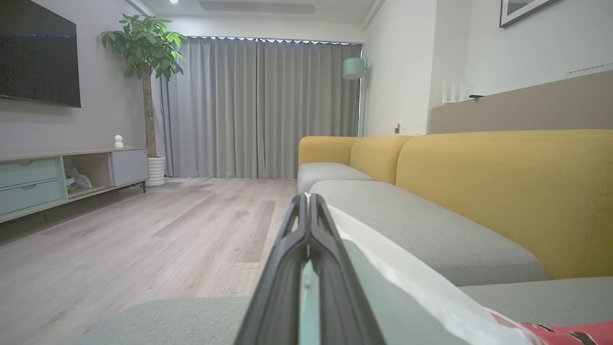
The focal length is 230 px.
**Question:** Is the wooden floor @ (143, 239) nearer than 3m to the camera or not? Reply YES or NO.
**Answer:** YES.

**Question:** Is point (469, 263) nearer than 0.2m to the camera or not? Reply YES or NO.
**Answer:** NO.

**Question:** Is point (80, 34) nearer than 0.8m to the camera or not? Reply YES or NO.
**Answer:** NO.

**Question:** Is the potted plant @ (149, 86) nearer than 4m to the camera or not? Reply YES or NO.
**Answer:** YES.

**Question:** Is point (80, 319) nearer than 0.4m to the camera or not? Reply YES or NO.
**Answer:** NO.

